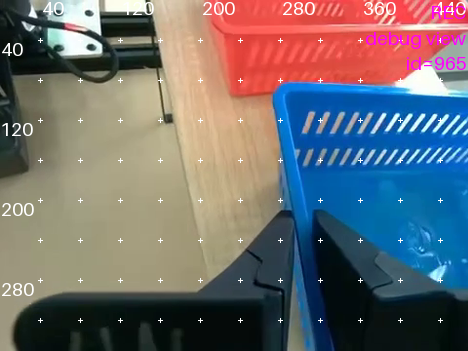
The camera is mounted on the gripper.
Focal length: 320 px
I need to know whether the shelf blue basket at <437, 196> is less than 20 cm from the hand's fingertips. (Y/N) Y
